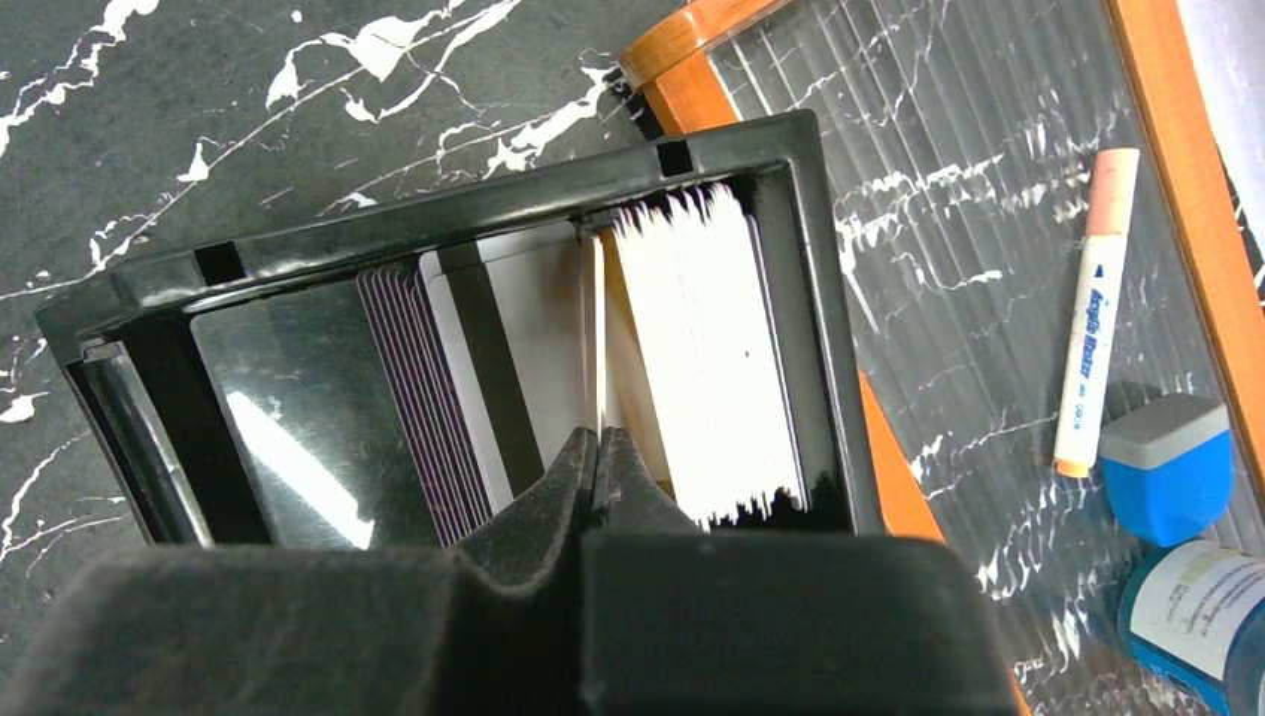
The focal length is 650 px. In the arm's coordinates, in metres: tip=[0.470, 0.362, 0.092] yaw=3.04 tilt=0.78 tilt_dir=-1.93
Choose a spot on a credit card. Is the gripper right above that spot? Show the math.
Credit card: pixel (597, 330)
Going straight down, the gripper lands at: (567, 404)
Gap right in the image ≈ 0.005 m
Gap up in the image ≈ 0.024 m
Image right, in the arm's axes = (cos(yaw), sin(yaw)) = (cos(3.04), sin(3.04)) = (-0.995, 0.101)
Image up, in the arm's axes = (-sin(yaw), cos(yaw)) = (-0.101, -0.995)
Move = gap right * image right + gap up * image up = 0.005 * (-0.995, 0.101) + 0.024 * (-0.101, -0.995) = (-0.007, -0.023) m
Goal = tip + move = (0.470, 0.362) + (-0.007, -0.023) = (0.463, 0.339) m
Length of the move = sqrt((-0.007)^2 + (-0.023)^2) = 0.024 m
Lined up (within 0.02 m)? 0.024 >= 0.02, so no
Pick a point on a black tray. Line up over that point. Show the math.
Black tray: pixel (449, 214)
Going straight down, the gripper lands at: (567, 404)
Gap right in the image ≈ -0.031 m
Gap up in the image ≈ 0.050 m
Image right, in the arm's axes = (cos(yaw), sin(yaw)) = (cos(3.04), sin(3.04)) = (-0.995, 0.101)
Image up, in the arm's axes = (-sin(yaw), cos(yaw)) = (-0.101, -0.995)
Move = gap right * image right + gap up * image up = -0.031 * (-0.995, 0.101) + 0.050 * (-0.101, -0.995) = (0.026, -0.053) m
Goal = tip + move = (0.470, 0.362) + (0.026, -0.053) = (0.496, 0.309) m
Length of the move = sqrt(0.026^2 + (-0.053)^2) = 0.059 m
Lined up before moving (within 0.02 m)? 0.059 >= 0.02, so no
